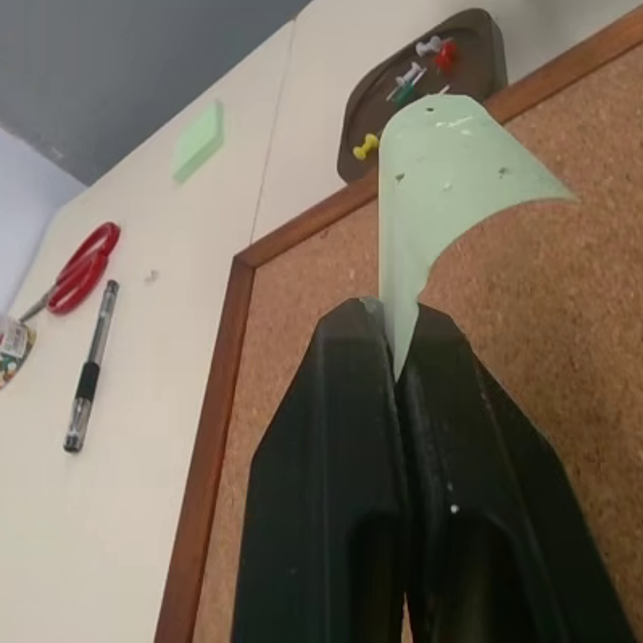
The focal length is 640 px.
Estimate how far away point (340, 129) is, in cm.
36.1
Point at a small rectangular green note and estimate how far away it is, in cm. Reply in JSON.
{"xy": [200, 139], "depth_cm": 51.2}
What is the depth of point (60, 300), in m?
0.55
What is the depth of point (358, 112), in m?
0.33
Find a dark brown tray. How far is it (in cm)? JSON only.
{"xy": [479, 74], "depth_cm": 27.1}
